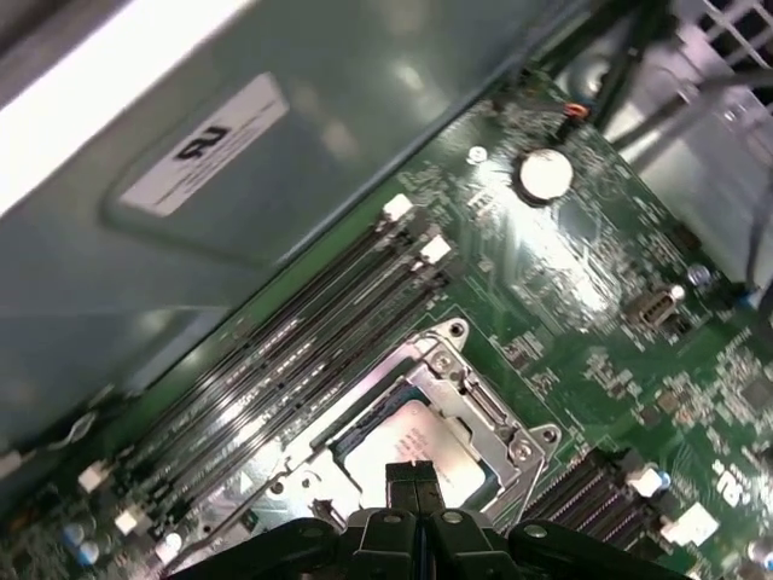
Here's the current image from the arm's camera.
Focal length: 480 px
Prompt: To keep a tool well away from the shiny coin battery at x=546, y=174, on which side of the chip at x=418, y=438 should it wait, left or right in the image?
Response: left

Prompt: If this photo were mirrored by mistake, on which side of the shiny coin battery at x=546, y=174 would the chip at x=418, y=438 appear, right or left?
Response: right

